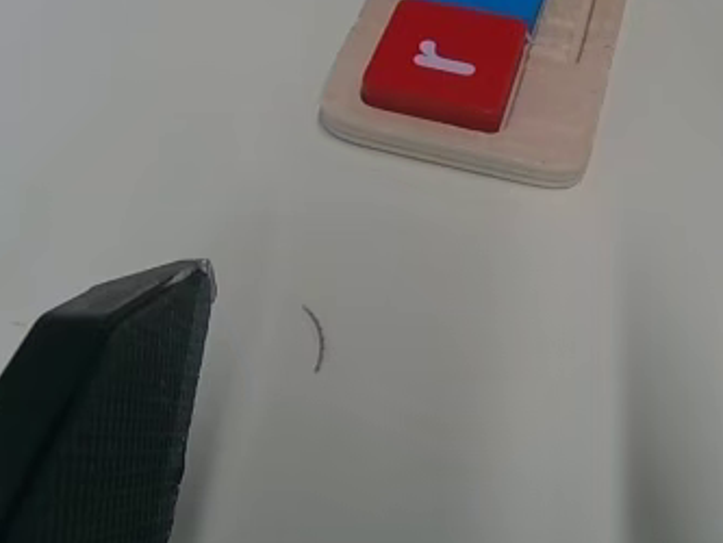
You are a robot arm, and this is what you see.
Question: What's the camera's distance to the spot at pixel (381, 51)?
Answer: Somewhere near 16.9 centimetres.

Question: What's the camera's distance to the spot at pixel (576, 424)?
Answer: Somewhere near 14.4 centimetres.

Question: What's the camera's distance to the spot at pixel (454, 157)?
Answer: Somewhere near 16.8 centimetres.

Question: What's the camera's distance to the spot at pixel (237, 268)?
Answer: Somewhere near 16.4 centimetres.

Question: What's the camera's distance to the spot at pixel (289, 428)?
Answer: Somewhere near 14.5 centimetres.

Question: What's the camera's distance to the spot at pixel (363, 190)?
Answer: Somewhere near 17.4 centimetres.

